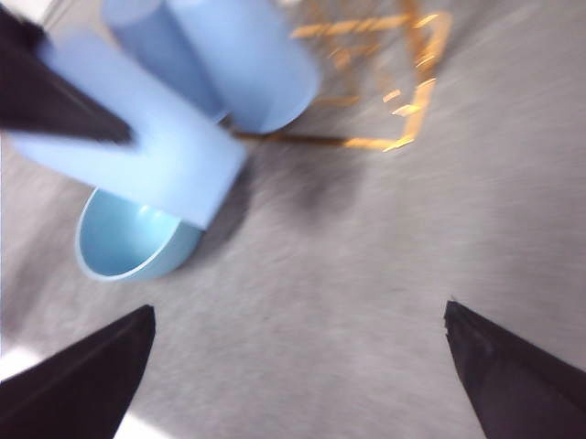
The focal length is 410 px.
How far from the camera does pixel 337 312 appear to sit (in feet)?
0.97

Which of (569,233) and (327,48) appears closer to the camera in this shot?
(569,233)

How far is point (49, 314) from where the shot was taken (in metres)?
0.43

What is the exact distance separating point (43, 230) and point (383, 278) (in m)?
0.42

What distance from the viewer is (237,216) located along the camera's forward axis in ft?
1.22

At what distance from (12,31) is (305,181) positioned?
238 mm

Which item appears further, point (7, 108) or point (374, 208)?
point (374, 208)

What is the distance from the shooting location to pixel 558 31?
30.7cm

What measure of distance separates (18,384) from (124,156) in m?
0.11

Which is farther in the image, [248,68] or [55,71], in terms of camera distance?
[248,68]

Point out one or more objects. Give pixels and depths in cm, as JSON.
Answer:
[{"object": "held cup", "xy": [137, 146], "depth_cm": 16.9}, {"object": "bowl", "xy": [127, 248], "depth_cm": 38.6}]

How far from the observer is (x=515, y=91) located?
0.997 ft

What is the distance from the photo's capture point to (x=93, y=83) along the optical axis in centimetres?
15.6

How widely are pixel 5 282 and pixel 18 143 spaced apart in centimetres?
41.6

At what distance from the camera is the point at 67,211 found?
49.0cm

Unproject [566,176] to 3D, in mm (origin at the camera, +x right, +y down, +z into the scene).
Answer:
(170, -27, 265)

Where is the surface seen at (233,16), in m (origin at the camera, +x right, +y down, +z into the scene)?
(-0.043, -0.130, 0.267)

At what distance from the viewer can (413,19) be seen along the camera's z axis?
28.9 centimetres
